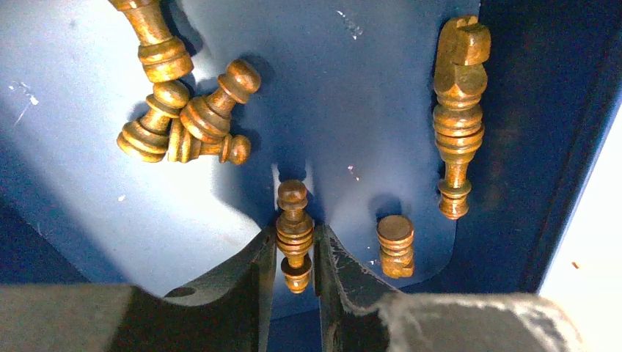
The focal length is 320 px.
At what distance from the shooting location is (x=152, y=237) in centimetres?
13.9

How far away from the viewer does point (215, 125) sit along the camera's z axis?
0.329 feet

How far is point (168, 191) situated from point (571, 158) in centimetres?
13.4

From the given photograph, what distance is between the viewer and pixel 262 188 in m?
0.134

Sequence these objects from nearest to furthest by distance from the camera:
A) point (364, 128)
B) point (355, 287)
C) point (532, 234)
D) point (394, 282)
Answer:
point (355, 287), point (532, 234), point (364, 128), point (394, 282)

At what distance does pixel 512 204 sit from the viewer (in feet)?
0.363

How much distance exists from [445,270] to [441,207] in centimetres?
6.1

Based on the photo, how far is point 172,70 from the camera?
3.44 inches

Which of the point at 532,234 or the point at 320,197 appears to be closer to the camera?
the point at 532,234

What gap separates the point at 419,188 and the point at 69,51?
14.0 centimetres

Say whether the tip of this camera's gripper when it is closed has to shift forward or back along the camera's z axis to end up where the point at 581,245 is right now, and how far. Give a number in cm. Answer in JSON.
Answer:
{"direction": "forward", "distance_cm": 5.2}

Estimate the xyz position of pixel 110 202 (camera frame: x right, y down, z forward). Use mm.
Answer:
(-83, 10, 126)

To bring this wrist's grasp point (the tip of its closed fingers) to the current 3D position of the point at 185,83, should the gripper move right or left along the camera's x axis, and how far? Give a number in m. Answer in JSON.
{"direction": "left", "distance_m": 0.036}

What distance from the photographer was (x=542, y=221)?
9.7 cm

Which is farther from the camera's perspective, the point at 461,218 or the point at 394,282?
the point at 394,282

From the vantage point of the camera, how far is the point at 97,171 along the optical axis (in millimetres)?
118

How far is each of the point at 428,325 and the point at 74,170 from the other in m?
0.133

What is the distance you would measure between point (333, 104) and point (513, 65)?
5.8cm

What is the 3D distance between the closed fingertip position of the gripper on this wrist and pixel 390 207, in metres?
0.045

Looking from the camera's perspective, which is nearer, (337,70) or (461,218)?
(337,70)

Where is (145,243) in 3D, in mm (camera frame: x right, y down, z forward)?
(-77, 29, 141)

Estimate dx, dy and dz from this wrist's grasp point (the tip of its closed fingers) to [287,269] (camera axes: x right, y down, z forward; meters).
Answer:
(-0.006, 0.019, 0.004)

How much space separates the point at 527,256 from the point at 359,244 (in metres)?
0.075

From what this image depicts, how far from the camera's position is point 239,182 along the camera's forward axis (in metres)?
0.131

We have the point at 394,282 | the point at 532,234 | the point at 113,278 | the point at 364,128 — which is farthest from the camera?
the point at 394,282

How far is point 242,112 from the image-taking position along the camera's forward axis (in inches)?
4.46

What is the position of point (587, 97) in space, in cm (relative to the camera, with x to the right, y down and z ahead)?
(6.2, -1.9, 7.1)
